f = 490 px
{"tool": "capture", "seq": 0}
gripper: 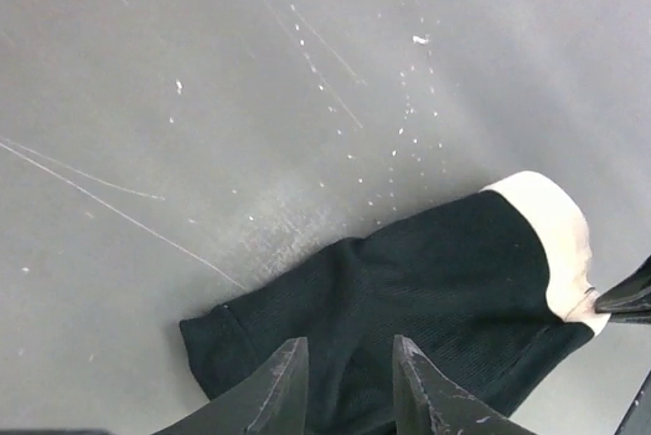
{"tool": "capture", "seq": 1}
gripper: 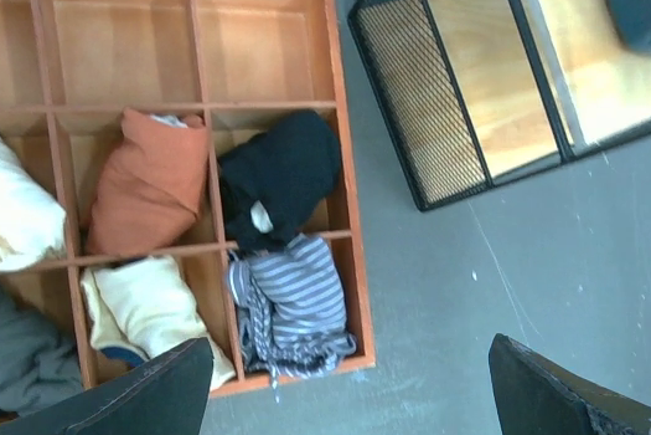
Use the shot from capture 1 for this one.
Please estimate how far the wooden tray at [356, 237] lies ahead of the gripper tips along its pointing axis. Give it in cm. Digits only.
15.0

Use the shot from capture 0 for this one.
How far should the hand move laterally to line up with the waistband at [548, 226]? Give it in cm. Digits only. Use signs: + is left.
-12.0

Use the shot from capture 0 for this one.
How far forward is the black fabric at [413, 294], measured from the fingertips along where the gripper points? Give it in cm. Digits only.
9.4

